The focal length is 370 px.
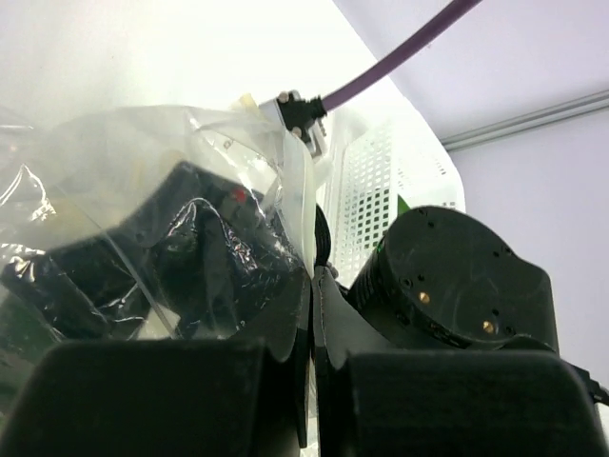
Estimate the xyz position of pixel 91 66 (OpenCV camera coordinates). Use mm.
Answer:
(-163, -122, 275)

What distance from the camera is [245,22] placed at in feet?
1.383

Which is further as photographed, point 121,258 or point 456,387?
point 121,258

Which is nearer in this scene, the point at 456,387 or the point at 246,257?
the point at 456,387

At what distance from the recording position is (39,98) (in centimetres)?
24.4

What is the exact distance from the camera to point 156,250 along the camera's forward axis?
6.03 inches

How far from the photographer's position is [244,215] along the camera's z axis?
6.34 inches

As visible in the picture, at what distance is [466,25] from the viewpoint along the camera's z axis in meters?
0.652

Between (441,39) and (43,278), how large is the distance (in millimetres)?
735

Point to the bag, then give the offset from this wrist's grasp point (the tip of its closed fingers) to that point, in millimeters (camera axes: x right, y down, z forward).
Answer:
(190, 181), offset (-49, -39, 2)

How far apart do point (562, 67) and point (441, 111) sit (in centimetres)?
24.3

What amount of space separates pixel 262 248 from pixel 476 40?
0.711m

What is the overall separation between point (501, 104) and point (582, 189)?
249 millimetres

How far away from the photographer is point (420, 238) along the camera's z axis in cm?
12.6

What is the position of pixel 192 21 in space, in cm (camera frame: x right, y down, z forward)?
(-11.4, -20.3, 36.0)

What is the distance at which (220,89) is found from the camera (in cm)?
37.4

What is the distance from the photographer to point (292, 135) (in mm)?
181

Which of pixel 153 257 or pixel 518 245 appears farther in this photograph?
pixel 518 245
